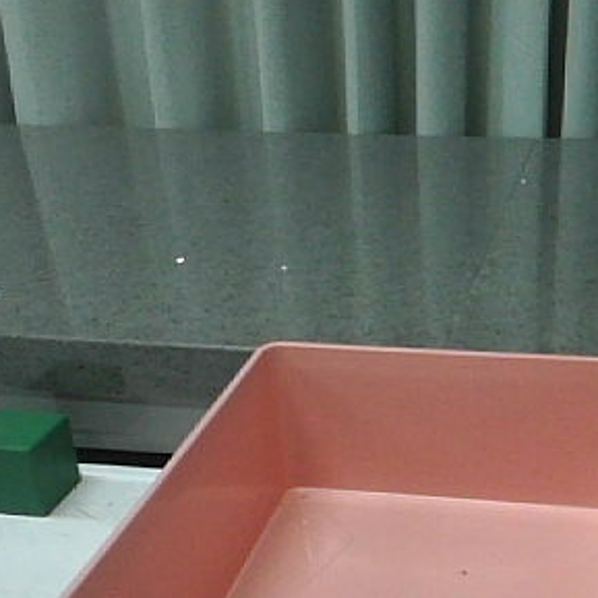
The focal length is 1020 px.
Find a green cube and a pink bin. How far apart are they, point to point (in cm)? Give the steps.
Green cube: at (21, 468), depth ≈ 63.0 cm
Pink bin: at (359, 489), depth ≈ 65.2 cm
Offset across the image ≈ 20.7 cm
Depth offset = 65.2 - 63.0 = 2.2 cm
Straight-line distance = √(offset across the image² + depth offset²) = √(20.7² + 2.2²) = 20.8 cm
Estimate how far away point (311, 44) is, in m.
1.182
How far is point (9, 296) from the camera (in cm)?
72.6
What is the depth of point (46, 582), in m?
0.584
